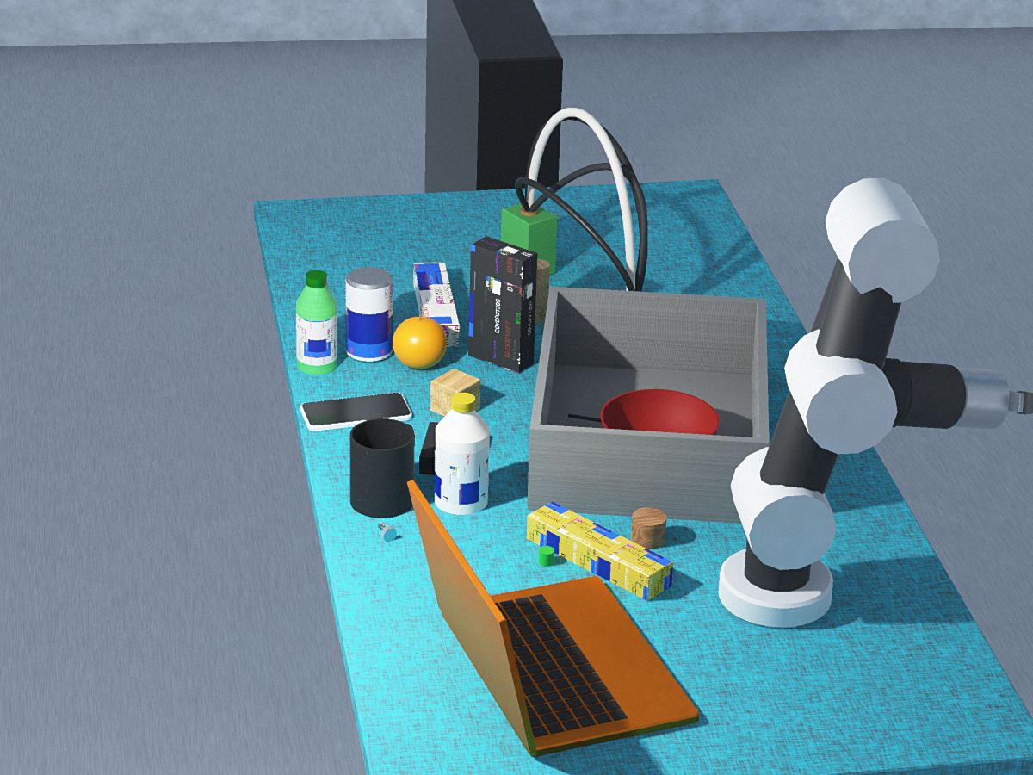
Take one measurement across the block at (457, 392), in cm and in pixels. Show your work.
Physical size ≈ 6.6 cm
Edges: (430, 392), (479, 392)
Apparent size = 479 - 430 = 49 px
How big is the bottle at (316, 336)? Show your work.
Physical size ≈ 14.8 cm
Edges: (316, 270), (316, 374)
Apparent size = 374 - 270 = 104 px
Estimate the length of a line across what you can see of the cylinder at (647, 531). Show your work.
Physical size ≈ 5.1 cm
Edges: (647, 548), (649, 508)
Apparent size = sqrt((649 - 647)^2 + (548 - 508)^2) = 40 px
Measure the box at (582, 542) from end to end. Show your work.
Physical size ≈ 20.6 cm
Edges: (528, 515), (670, 586)
Apparent size = sqrt((670 - 528)^2 + (586 - 515)^2) = 159 px
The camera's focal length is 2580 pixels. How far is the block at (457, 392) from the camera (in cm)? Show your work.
Distance from the camera = focal length * physical size / apparent size = 2580 * 6.6 / 49 = 347.5 cm
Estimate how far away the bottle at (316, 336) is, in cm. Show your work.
Distance from the camera = focal length * physical size / apparent size = 2580 * 14.8 / 104 = 367.2 cm
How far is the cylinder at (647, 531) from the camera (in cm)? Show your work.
Distance from the camera = focal length * physical size / apparent size = 2580 * 5.1 / 40 = 328.9 cm
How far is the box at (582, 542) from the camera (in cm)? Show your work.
Distance from the camera = focal length * physical size / apparent size = 2580 * 20.6 / 159 = 334.3 cm
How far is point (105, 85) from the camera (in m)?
6.442
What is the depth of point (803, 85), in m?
6.568
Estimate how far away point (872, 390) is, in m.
2.870
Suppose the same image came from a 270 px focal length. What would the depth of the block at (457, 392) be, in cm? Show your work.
Distance from the camera = focal length * physical size / apparent size = 270 * 6.6 / 49 = 36.4 cm
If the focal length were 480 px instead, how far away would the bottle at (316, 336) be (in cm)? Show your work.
Distance from the camera = focal length * physical size / apparent size = 480 * 14.8 / 104 = 68.3 cm
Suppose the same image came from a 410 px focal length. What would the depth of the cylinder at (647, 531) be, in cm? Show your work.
Distance from the camera = focal length * physical size / apparent size = 410 * 5.1 / 40 = 52.3 cm
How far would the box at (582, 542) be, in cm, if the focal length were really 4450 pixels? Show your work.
Distance from the camera = focal length * physical size / apparent size = 4450 * 20.6 / 159 = 576.5 cm
